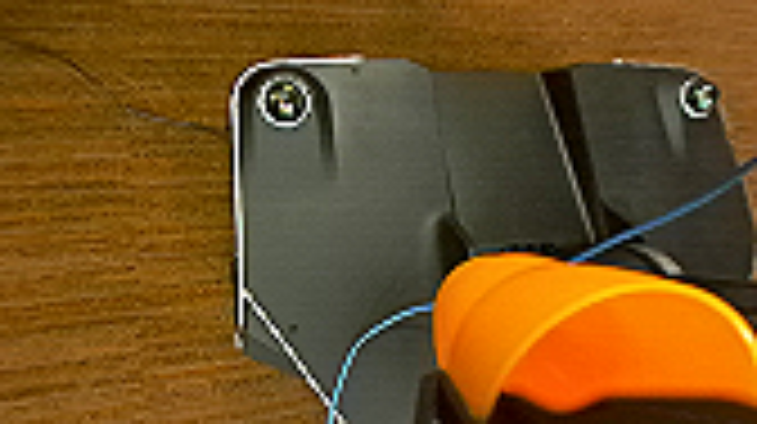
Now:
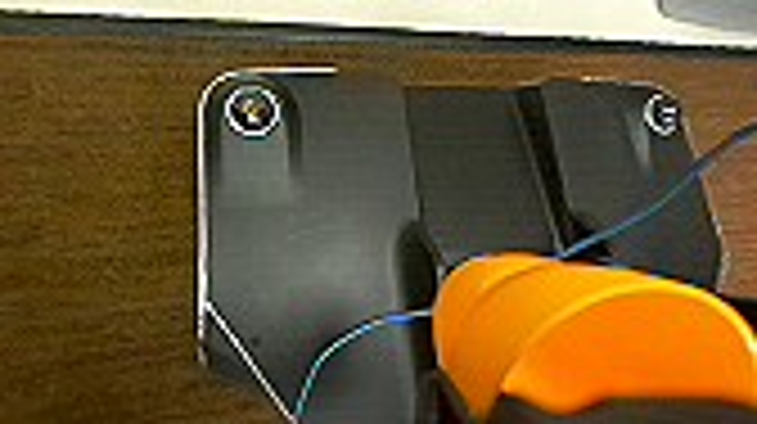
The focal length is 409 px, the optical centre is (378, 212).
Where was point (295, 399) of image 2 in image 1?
[331, 386]
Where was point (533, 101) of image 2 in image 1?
[563, 86]
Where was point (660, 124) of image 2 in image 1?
[694, 107]
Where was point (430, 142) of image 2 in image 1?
[459, 131]
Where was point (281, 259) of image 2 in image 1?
[316, 249]
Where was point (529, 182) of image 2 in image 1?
[559, 171]
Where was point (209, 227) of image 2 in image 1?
[245, 218]
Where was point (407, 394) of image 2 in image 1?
hidden
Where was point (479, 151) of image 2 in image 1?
[509, 139]
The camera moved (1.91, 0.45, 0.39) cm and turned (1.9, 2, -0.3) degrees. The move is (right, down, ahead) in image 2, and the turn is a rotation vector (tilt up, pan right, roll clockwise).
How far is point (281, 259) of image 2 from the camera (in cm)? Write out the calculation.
Same point in image 1: (316, 249)
Lens distortion: small
Without the rotation = (316, 249) rotated by (-1.9, -2, 0.3) degrees = (301, 263)
Shift in x = 301 - 281 = 20 px
Pixels from centre = 301 - 378 = -77 px
Depth = (focal length * move right - pixels from centre * move ahead) / shift = (409 * 1.91 - (-77) * 0.39) / 20 = (781.19 - (-30.03)) / 20 = 811.22 / 20 = 40.6 cm
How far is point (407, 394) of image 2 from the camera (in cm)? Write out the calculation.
Same point in image 1: hidden, so can't triangulate
Depth by eye ~ 39.6 cm
